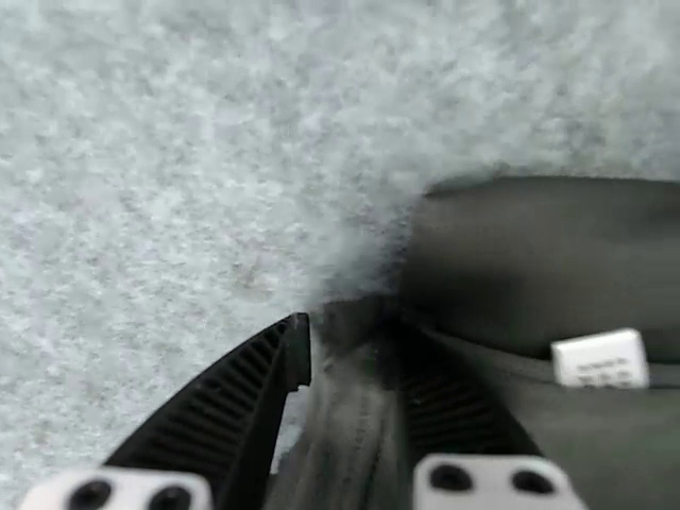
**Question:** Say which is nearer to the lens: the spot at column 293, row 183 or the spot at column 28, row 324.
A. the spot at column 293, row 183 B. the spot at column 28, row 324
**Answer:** A.

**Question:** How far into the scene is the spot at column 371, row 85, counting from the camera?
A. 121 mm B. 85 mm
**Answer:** B.

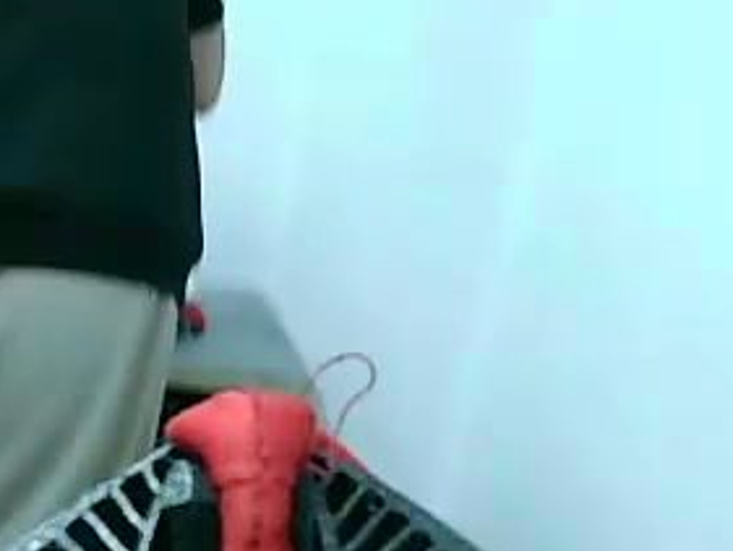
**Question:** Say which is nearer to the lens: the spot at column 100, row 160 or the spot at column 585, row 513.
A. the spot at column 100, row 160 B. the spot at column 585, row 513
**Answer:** A.

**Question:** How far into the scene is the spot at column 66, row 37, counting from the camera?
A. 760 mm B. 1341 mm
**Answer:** A.

